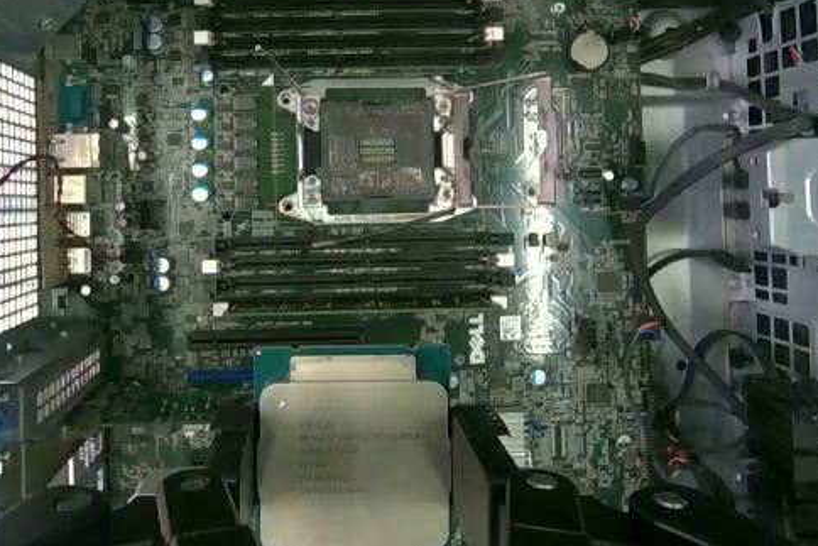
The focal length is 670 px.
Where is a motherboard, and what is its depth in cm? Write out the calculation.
Location: (306, 163)
Edges: (58, 243), (631, 243)
Span in pixels = 631 − 58 = 573 px
Actual span ≈ 29.7 cm
Distance = focal length × actual span ÷ span in pixels = 670 × 29.7 ÷ 573 = 34.7 cm
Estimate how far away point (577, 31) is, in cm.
35.8
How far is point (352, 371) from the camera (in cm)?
14.9
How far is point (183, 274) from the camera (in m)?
0.348
